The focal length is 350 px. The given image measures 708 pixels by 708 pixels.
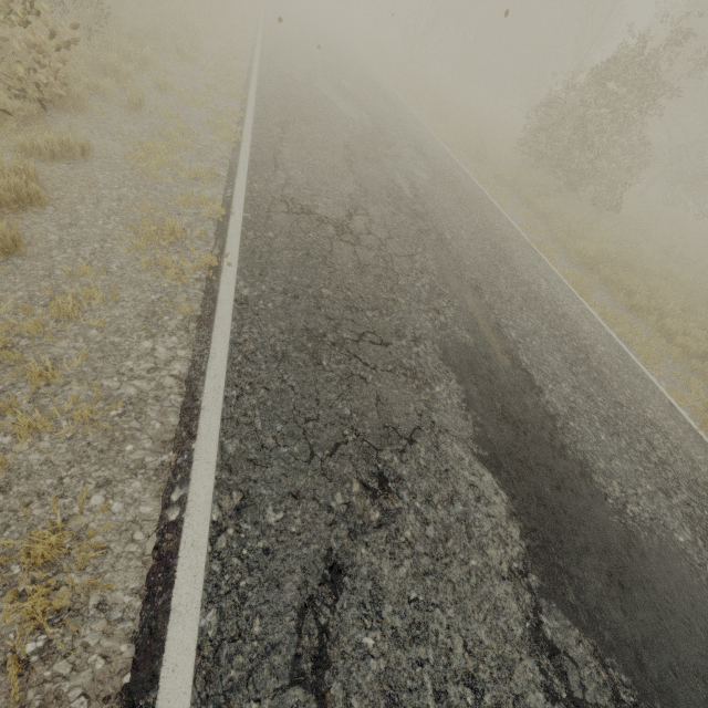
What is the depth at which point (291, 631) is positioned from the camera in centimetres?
219

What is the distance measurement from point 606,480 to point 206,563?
4116 mm

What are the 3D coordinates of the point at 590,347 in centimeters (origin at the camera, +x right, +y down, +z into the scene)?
(410, -11, 615)

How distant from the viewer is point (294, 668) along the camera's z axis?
207 cm

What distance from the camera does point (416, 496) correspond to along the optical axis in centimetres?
305

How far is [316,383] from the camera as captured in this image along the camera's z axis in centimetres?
356

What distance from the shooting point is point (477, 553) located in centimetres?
286

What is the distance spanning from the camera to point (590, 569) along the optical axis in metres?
3.10

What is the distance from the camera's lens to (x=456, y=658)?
92.1 inches

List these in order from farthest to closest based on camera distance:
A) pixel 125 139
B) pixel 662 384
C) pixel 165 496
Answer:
1. pixel 662 384
2. pixel 125 139
3. pixel 165 496

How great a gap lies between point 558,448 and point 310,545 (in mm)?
3031

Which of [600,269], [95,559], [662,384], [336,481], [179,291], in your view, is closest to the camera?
[95,559]

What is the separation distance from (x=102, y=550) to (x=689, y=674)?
175 inches

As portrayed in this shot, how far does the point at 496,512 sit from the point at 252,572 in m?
2.12

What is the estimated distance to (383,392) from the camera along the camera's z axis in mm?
3744

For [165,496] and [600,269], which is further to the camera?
[600,269]

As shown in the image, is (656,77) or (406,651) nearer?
(406,651)

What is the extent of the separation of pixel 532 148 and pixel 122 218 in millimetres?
14941

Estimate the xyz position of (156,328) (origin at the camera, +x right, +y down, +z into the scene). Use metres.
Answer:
(-2.00, -0.26, 3.59)

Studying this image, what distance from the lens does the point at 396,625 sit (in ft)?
7.76

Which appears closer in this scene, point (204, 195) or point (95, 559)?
point (95, 559)

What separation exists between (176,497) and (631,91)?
1614 centimetres

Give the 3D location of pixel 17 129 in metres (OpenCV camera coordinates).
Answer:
(-4.83, -3.21, 5.07)
